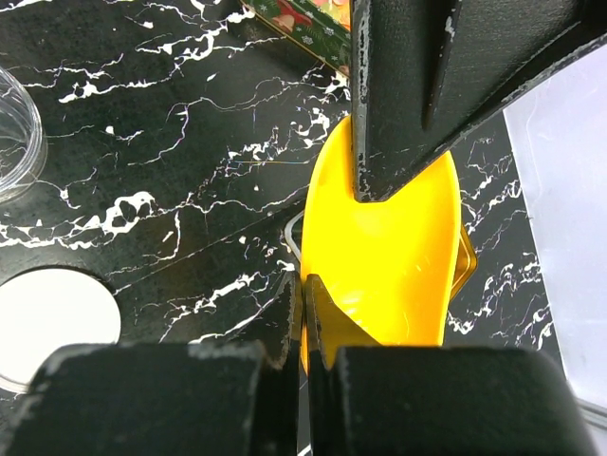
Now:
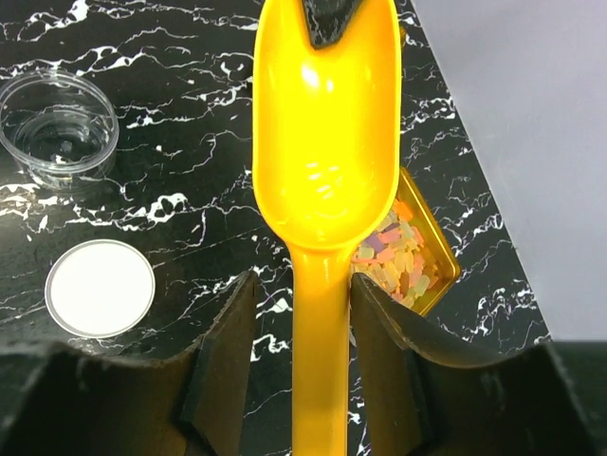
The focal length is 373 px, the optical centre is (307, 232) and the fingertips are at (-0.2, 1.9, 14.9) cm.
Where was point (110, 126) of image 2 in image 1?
[27, 120]
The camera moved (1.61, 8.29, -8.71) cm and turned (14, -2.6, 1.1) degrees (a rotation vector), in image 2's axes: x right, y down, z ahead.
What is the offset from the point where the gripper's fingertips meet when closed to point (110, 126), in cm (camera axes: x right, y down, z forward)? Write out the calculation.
In image 1: (27, 120)
Lens distortion: small
Without the rotation = (27, 120) rotated by (-14, 2.6, -1.1) degrees = (62, 221)
Shift in y = 221 − 126 = 95 px
Pixels from centre = 221 − 232 = -11 px
Depth = (focal length × move down − pixels from centre × move ahead) ÷ shift = (373 × 8.29 − (-11) × (-8.71)) ÷ 95 = (3092.17 − 95.81) ÷ 95 = 2996.36 ÷ 95 = 31.5 cm
Right of the camera ≈ -16.8 cm
Down from the camera ≈ -9.0 cm
From the fingertips = (right, down, depth) − fingertips = (-16.8, -9.0, 31.5) − (-0.2, 1.9, 14.9) = (-16.6, -10.9, 16.6) cm
Between the fingers? no
